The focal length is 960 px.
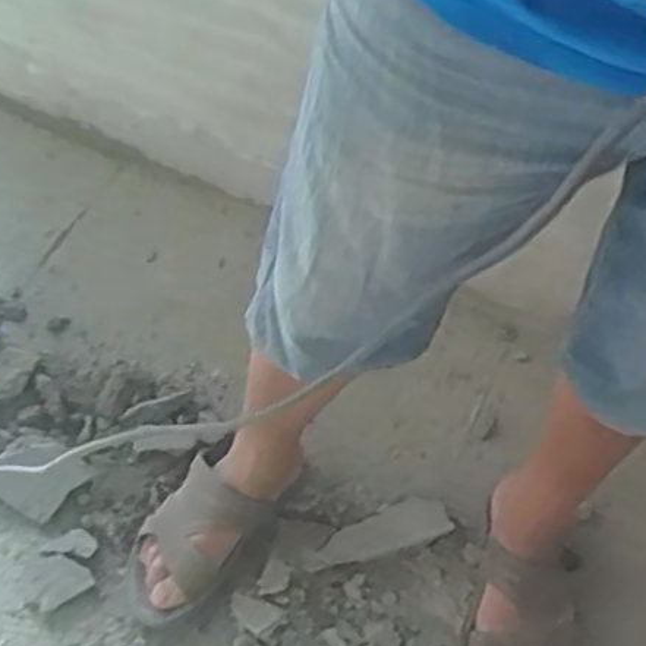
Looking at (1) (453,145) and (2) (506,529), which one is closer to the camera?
(1) (453,145)

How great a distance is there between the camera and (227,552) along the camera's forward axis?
3.347 ft

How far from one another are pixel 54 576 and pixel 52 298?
14.53 inches

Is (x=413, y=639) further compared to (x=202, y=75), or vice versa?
(x=202, y=75)

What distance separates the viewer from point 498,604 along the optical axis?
0.999 m

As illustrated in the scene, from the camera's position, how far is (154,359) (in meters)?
1.185

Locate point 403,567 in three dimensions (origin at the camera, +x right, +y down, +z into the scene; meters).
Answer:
(0.091, 0.276, 1.082)

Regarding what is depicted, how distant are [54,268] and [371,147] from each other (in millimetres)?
770

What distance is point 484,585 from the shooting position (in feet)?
3.391

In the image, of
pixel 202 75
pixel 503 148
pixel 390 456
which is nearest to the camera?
pixel 503 148

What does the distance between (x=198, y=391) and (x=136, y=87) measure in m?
0.409

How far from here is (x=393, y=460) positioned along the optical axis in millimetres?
1138

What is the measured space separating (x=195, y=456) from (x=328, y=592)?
21.1 centimetres

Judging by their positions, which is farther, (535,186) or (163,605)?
(163,605)

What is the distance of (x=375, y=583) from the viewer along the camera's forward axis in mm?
1077

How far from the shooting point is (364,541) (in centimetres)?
107.6

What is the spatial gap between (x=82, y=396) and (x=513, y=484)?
51.5 cm

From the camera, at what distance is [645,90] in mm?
440

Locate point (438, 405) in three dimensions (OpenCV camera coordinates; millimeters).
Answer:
(143, 102, 1191)

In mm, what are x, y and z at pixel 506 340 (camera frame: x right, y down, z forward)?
(236, 23, 1242)

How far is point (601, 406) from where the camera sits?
82.7 cm

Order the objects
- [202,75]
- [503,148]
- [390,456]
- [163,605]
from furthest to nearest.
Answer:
[202,75] > [390,456] > [163,605] > [503,148]

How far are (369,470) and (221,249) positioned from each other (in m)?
0.372
